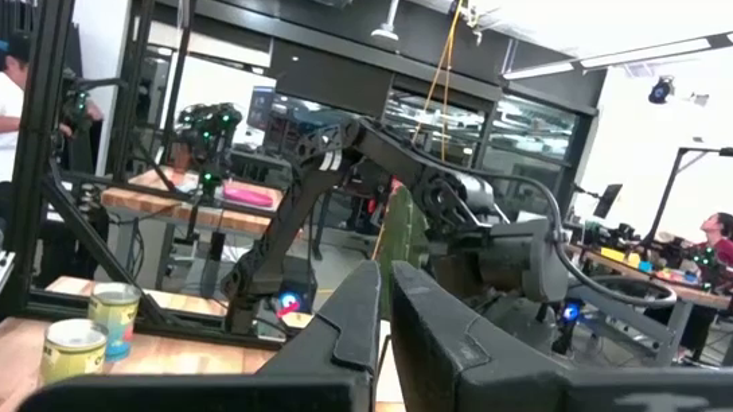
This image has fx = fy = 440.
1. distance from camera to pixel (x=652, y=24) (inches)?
136.0 in
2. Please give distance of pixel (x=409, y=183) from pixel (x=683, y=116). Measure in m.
5.154 m
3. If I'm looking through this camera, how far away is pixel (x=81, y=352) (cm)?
48.6 cm
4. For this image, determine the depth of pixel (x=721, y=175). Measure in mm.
3607 mm
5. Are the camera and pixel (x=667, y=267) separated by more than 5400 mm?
No
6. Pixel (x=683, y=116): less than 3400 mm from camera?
No
